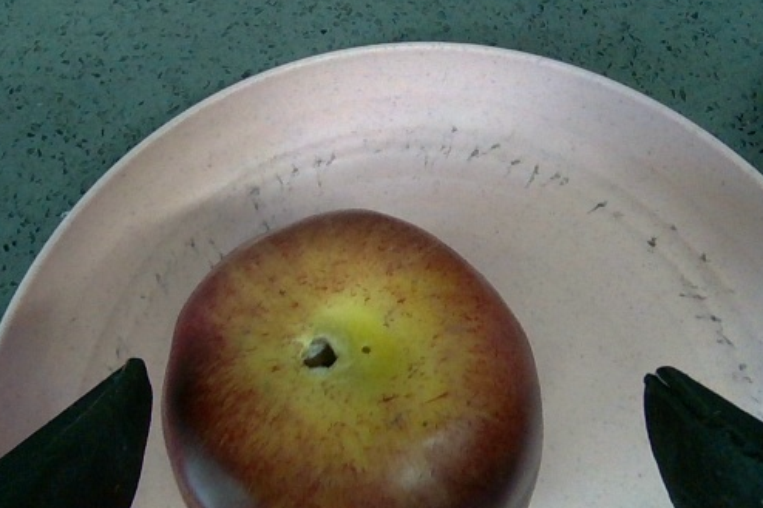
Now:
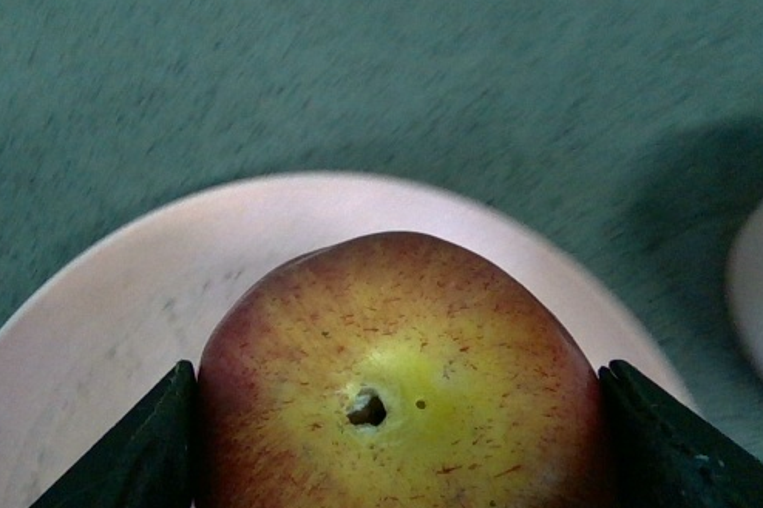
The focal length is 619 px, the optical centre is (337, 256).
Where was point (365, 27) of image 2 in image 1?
out of view
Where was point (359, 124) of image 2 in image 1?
[457, 6]
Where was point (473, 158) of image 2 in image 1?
[586, 44]
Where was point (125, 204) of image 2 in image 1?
[202, 88]
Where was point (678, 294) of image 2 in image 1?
out of view
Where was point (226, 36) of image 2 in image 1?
out of view
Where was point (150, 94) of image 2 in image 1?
out of view
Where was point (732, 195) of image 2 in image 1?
out of view
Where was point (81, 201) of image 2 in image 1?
[153, 84]
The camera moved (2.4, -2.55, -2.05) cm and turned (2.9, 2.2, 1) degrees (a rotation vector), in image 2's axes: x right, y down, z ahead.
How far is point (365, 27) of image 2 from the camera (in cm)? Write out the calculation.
In image 1: out of view, so can't triangulate
Estimated depth ≈ 26.4 cm
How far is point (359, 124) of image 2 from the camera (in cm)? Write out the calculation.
In image 1: (457, 6)
Lens distortion: small
With the camera's turn undone = (457, 6) rotated by (-2.9, -2.2, -1) degrees = (427, 41)
Disparity in y = 41 - 124 = -83 px
Pixels from centre = 41 - 256 = -215 px
Depth = (focal length * move down - pixels from centre * move ahead) / disparity = (619 * (-2.55) - (-215) * (-2.05)) / (-83) = (-1578.45 - 440.75) / (-83) = -2019.2 / (-83) = 24.3 cm
